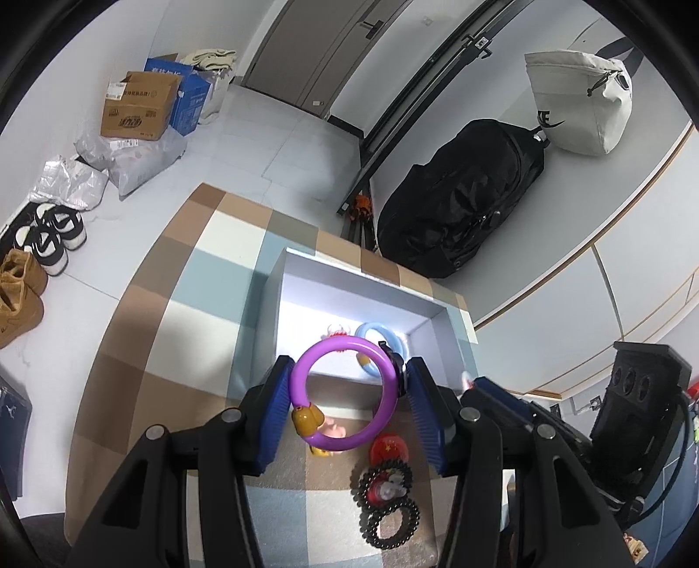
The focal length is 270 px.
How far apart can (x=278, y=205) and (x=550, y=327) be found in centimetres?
102.5

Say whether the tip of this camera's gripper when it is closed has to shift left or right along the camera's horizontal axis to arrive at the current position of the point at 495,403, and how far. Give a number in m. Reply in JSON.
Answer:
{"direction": "right", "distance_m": 0.107}

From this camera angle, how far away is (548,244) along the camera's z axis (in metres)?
0.400

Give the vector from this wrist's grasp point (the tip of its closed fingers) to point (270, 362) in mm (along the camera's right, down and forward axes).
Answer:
(-43, 1, 12)

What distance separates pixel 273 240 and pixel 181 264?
0.108 metres

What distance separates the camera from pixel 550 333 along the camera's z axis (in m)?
0.574

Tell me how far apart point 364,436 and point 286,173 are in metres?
1.287

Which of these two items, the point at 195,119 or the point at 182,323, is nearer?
the point at 182,323

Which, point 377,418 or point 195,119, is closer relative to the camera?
point 377,418

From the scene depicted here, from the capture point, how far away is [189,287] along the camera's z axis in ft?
0.642

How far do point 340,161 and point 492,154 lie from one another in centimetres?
137.9

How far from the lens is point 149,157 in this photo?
2.043 feet

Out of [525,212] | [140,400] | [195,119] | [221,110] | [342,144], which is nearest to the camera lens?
[140,400]

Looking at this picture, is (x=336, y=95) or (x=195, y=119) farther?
(x=336, y=95)

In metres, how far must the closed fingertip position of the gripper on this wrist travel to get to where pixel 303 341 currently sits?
0.107

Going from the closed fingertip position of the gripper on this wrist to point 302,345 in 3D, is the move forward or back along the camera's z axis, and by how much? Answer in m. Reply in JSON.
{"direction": "forward", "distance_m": 0.097}

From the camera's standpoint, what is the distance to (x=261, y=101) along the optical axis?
161.0cm

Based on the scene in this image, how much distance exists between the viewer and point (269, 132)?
53.13 inches

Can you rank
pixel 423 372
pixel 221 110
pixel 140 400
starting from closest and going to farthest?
pixel 423 372, pixel 140 400, pixel 221 110

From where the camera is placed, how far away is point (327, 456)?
7.09 inches

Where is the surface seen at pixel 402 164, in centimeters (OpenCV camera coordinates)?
(24.6, -61.5, 111.1)

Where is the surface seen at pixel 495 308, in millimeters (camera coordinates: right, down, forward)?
(296, 21, 487)

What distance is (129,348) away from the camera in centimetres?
14.1

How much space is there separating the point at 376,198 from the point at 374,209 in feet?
0.255

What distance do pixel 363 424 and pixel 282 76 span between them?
2.499 metres

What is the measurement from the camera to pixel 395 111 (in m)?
1.696

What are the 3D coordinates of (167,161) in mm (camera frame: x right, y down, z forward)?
(-672, -509, 737)
